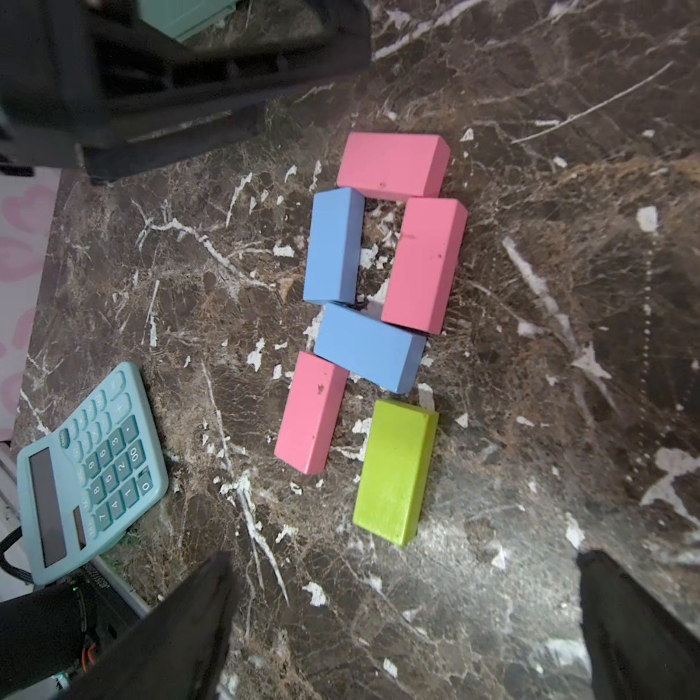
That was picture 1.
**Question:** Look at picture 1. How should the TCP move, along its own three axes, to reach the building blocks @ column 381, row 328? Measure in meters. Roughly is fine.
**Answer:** left 0.01, up 0.01 and forward 0.12

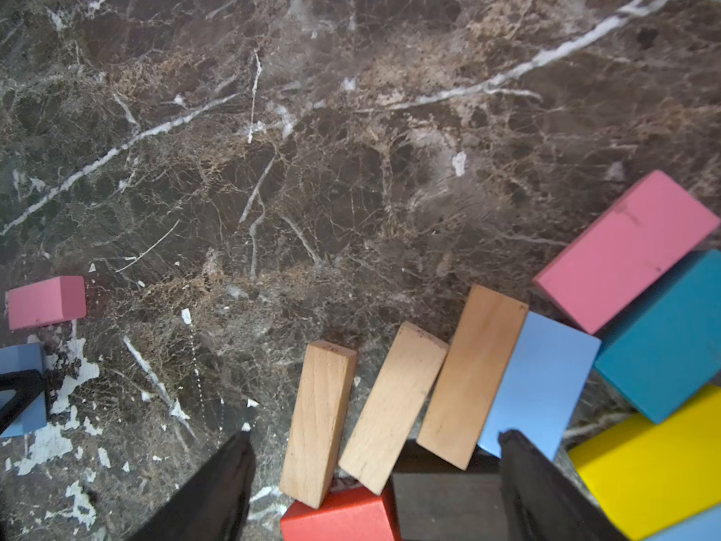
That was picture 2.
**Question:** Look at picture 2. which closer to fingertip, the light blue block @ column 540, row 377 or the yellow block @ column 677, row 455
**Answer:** light blue block

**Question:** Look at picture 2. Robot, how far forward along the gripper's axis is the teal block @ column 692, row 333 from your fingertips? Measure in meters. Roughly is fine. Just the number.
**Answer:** 0.04

